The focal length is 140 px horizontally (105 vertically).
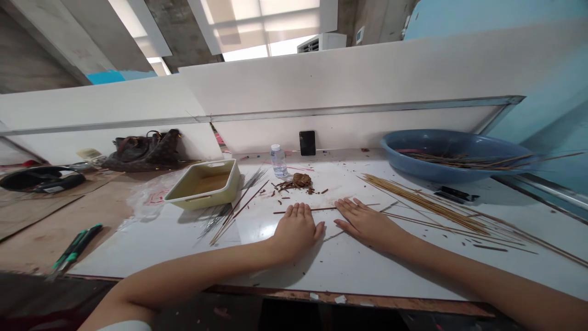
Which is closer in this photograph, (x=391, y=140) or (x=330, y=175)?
(x=330, y=175)

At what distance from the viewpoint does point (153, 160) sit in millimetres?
686

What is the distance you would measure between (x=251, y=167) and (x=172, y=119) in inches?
18.76

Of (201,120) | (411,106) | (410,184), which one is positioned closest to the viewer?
(410,184)

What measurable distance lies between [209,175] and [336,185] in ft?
1.762

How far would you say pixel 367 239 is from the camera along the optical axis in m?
0.314

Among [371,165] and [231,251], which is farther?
[371,165]

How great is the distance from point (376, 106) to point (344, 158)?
1.004 feet

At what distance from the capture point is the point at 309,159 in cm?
71.7

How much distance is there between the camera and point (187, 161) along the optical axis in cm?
89.9

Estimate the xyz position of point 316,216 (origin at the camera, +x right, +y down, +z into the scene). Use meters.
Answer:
(0.073, 0.194, 0.403)

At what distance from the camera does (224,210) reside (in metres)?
0.460

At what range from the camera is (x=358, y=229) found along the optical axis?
32.4cm

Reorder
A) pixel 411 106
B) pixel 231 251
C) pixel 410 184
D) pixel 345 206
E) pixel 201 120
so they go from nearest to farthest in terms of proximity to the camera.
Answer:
pixel 231 251 → pixel 345 206 → pixel 410 184 → pixel 411 106 → pixel 201 120

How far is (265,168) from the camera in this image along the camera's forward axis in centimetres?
67.7

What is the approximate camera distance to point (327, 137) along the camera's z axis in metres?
0.738

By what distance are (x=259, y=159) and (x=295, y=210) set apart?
46.7cm

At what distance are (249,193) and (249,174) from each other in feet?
0.522

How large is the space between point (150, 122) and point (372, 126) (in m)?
1.072

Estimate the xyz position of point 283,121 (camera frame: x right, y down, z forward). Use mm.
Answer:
(-34, -265, 645)

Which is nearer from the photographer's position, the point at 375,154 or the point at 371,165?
the point at 371,165

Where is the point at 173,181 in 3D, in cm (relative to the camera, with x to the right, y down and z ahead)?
(-44.6, 8.2, 54.0)

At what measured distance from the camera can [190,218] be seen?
0.453 meters
